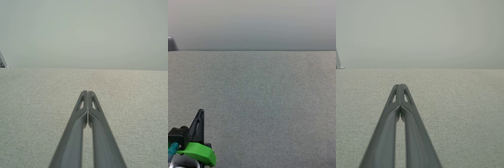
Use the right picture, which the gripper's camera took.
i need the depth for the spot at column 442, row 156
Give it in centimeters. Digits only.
21

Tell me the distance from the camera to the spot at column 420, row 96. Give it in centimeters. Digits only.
32

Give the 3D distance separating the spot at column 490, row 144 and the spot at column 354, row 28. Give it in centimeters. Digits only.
69

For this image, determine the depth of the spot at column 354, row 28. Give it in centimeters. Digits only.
53

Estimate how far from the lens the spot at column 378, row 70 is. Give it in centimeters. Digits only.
44

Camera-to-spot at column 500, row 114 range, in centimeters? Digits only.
32

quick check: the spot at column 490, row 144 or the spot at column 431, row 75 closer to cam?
spot at column 490, row 144

